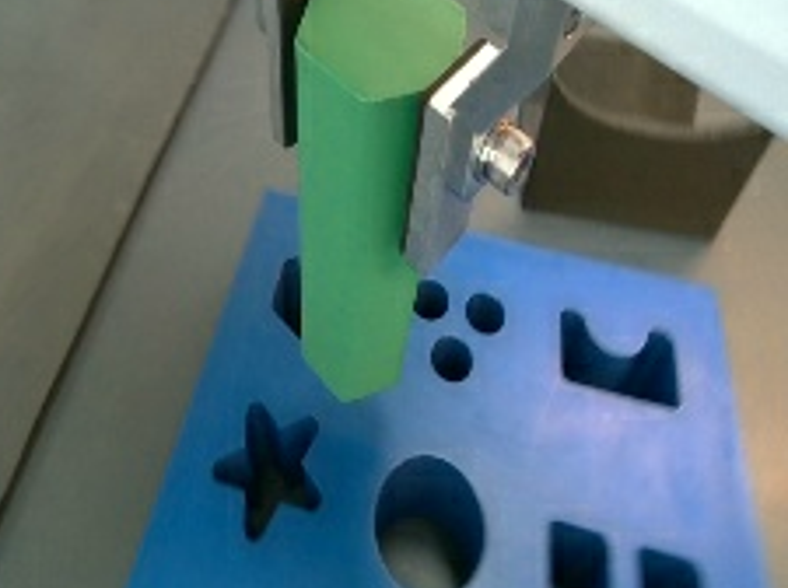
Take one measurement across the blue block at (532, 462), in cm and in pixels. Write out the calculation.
Physical span ≈ 23.1 cm
Edges: (173, 462), (740, 462)
Apparent span = 740 − 173 = 567 px
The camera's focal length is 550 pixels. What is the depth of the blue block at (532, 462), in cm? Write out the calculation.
Depth = focal length × physical span / apparent span = 550 × 23.1 / 567 = 22.4 cm
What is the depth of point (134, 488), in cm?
27.4
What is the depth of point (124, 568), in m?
0.255
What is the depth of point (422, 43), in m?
0.124
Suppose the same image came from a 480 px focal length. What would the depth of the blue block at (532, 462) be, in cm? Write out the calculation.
Depth = focal length × physical span / apparent span = 480 × 23.1 / 567 = 19.6 cm
